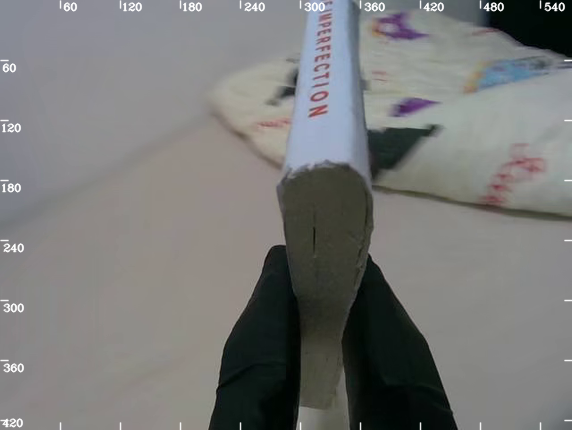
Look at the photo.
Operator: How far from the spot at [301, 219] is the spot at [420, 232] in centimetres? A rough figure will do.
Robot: 46 centimeters
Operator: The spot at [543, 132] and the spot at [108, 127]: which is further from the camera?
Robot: The spot at [108, 127]
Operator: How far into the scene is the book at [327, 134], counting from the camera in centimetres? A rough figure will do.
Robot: 7 centimeters
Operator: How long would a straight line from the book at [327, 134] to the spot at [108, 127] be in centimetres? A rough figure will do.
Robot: 90 centimeters
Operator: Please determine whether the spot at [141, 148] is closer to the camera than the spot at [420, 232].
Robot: No
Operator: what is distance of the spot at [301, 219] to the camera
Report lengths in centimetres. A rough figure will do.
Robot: 6 centimeters
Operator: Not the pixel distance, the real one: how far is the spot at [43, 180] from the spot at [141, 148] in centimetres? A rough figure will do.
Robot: 23 centimeters
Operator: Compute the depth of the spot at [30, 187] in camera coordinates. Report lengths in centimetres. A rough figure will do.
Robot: 82 centimeters
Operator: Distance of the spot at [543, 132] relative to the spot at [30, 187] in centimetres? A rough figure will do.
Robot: 97 centimeters
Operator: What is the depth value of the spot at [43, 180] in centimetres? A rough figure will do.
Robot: 83 centimeters
